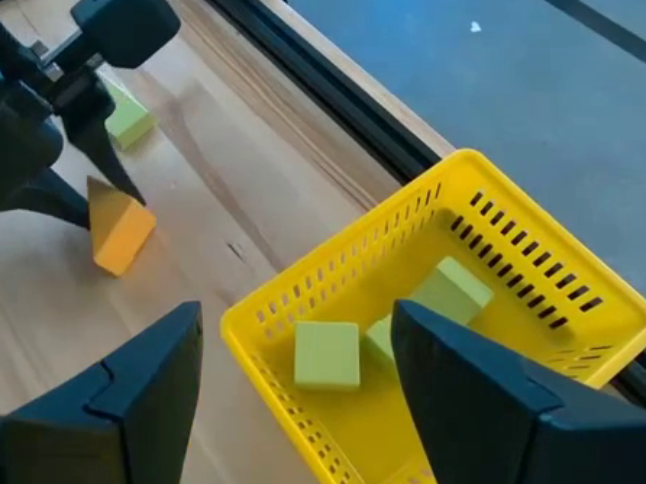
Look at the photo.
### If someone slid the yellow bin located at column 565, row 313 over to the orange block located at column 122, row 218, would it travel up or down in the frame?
Up

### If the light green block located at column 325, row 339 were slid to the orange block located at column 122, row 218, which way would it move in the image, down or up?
Up

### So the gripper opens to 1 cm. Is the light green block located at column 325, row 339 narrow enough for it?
Nope

